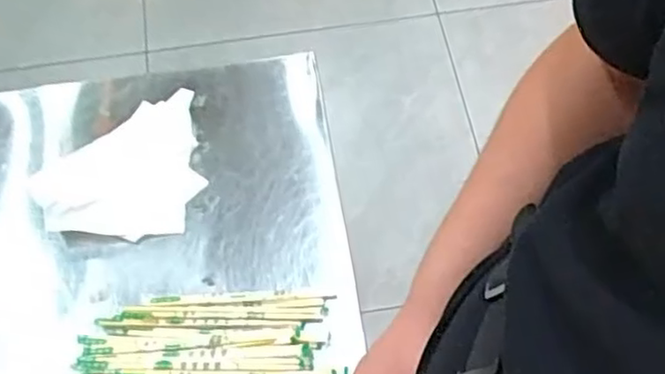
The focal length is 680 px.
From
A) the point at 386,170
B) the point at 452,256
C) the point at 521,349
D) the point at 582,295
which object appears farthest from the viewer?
the point at 386,170

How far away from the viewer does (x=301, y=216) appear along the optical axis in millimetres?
745

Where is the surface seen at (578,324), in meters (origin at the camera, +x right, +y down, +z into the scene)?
(0.100, 0.056, 0.276)

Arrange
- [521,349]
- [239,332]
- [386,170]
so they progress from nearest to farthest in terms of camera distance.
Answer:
[521,349], [239,332], [386,170]

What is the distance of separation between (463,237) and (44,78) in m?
1.972

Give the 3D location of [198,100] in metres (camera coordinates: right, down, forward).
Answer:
(-0.162, -0.104, 0.819)

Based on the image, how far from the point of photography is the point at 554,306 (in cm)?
29.3

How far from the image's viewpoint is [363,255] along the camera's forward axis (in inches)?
63.27

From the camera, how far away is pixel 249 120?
0.803 metres

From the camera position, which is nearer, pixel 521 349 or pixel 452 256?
pixel 521 349

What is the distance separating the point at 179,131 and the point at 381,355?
39.8cm

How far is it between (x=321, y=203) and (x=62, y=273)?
0.924 ft

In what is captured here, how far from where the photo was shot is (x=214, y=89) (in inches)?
32.43

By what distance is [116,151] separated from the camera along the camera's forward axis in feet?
2.557

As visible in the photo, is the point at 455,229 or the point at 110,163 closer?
the point at 455,229

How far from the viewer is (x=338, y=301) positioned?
68.7cm

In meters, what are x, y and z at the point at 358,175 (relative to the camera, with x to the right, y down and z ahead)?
(0.062, -0.026, 1.619)

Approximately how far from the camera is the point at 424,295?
1.604 ft

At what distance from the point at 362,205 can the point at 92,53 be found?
3.562 ft

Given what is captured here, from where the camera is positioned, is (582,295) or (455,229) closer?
(582,295)

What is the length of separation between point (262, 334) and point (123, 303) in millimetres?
147

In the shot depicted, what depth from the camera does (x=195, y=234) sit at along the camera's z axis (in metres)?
0.732

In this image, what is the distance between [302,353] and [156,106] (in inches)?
13.41
